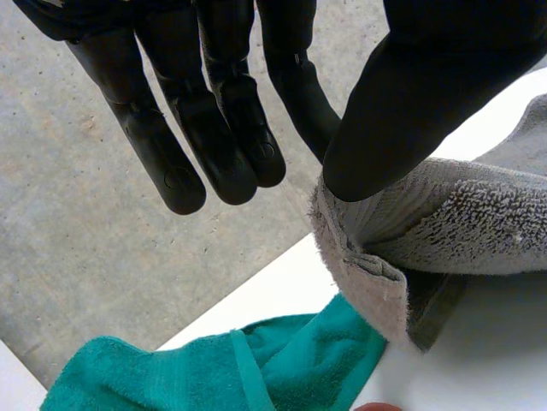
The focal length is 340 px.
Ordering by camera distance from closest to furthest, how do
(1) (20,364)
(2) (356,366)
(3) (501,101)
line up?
1. (2) (356,366)
2. (1) (20,364)
3. (3) (501,101)

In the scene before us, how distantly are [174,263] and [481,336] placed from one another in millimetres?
527

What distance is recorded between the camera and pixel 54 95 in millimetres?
582

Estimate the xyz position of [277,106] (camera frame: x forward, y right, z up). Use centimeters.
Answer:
(69.4, 0.6, 21.0)

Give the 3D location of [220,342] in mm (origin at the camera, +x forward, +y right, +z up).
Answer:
(358, -58, -144)

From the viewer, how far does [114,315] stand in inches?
24.15

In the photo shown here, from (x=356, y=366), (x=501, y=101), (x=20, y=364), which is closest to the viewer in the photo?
(x=356, y=366)

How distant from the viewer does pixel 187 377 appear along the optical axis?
0.30 meters

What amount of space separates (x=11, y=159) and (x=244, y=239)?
1.402ft

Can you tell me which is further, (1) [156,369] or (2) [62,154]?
(2) [62,154]

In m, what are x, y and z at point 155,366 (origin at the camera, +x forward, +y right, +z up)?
(0.315, -0.112, -0.150)

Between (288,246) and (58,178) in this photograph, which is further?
(288,246)

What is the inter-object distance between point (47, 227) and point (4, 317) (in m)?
0.17

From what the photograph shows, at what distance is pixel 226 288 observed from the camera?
2.198 feet

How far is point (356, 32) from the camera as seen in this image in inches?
29.22

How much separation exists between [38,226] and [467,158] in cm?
74.0

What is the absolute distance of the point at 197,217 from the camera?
651mm

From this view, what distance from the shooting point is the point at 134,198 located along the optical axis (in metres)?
0.62

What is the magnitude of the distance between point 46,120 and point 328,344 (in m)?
0.59

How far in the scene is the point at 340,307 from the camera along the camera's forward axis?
322 millimetres

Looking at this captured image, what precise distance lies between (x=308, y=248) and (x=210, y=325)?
22.2 centimetres

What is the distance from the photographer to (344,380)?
26.1 cm

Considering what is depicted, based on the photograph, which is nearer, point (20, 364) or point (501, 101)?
point (20, 364)
